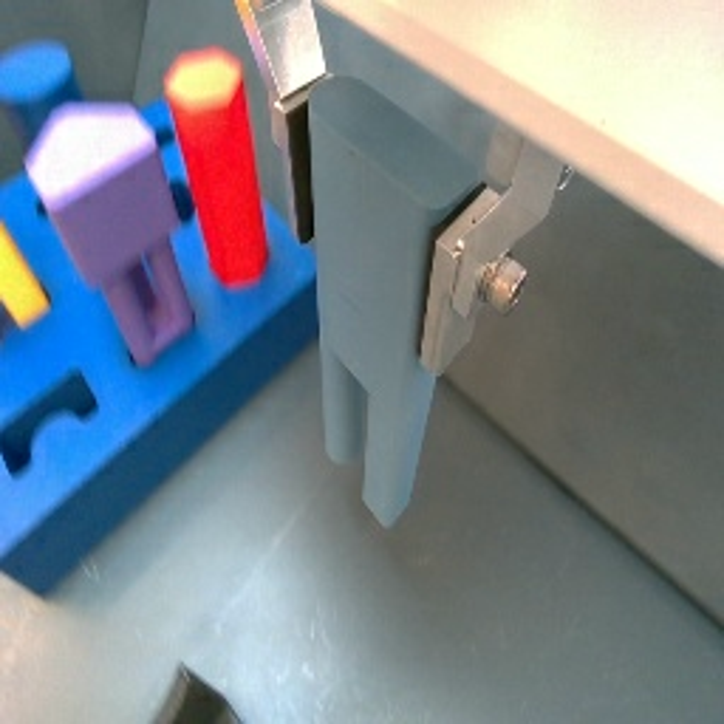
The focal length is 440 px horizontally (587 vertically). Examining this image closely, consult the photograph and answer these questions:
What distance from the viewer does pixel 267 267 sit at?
31.3 centimetres

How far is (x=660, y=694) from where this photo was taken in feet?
0.790

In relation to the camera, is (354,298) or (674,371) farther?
(674,371)

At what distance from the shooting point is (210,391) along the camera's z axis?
0.933ft

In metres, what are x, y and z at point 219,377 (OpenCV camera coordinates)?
(-0.087, 0.008, 0.284)

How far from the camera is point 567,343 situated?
11.10 inches

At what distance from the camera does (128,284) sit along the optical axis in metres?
0.240

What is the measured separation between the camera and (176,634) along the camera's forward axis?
25.2 centimetres

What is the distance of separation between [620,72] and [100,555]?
0.310m

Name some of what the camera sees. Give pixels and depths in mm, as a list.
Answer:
- board (128,468): 261 mm

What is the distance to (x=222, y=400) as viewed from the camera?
0.297 metres

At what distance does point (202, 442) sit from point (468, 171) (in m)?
0.246

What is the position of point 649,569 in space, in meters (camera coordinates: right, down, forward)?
(0.183, 0.097, 0.270)

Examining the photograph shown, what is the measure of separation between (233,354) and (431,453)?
0.142m

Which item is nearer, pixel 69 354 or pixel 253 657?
pixel 253 657

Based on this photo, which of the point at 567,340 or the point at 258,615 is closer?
the point at 258,615

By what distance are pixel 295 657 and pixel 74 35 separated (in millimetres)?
473

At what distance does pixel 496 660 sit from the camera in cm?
24.8
